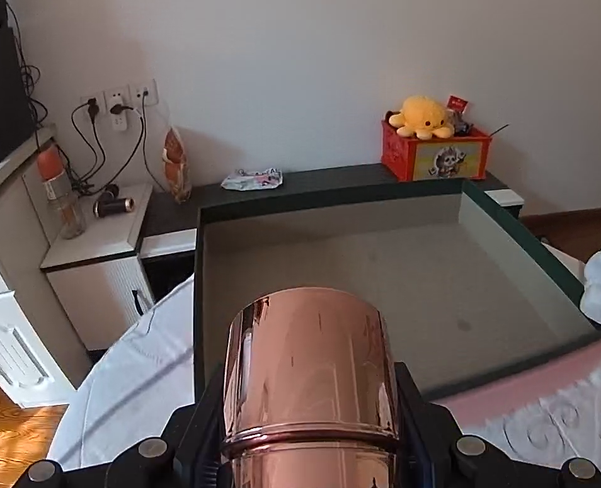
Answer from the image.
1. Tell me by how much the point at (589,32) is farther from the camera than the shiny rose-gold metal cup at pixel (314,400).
That's about 110.6 cm.
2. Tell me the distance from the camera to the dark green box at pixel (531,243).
I'd say 29.5 cm.
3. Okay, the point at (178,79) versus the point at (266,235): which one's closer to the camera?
The point at (266,235), it seems.
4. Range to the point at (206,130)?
It's 119.9 cm away.
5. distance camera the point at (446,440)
About 7.3 cm from the camera.
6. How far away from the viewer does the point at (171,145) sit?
Approximately 110.7 cm.
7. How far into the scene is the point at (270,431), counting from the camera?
7.3 cm, roughly.
